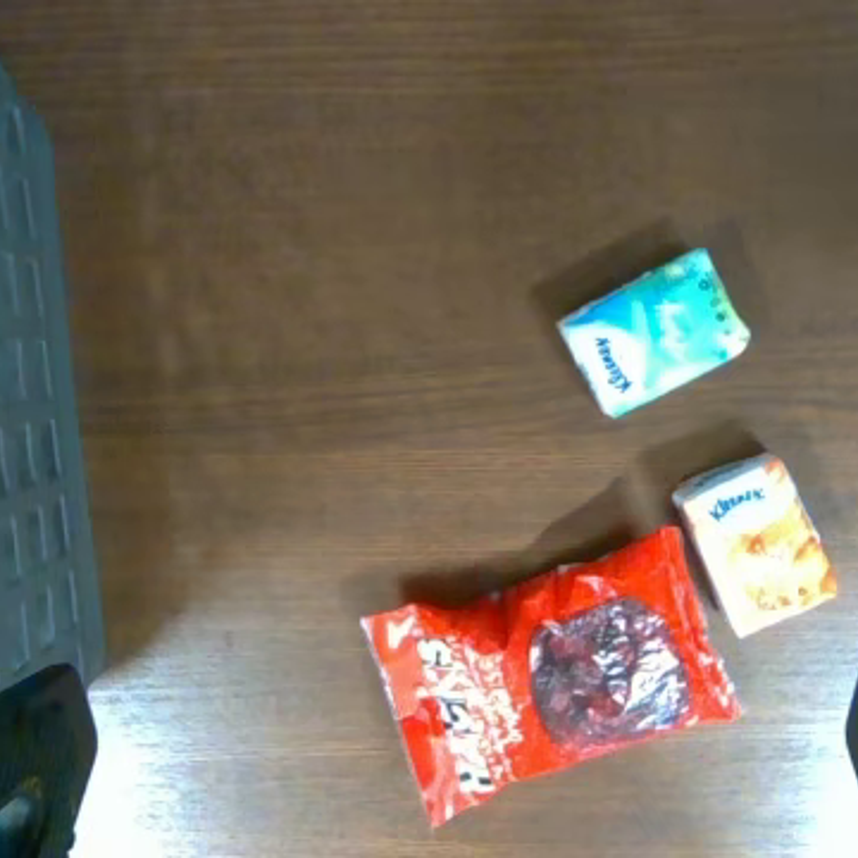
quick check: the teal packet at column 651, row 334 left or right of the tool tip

Looks like right.

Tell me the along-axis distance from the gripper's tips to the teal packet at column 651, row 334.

27.0 cm more.

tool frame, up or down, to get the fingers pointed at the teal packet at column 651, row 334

The gripper should go down.

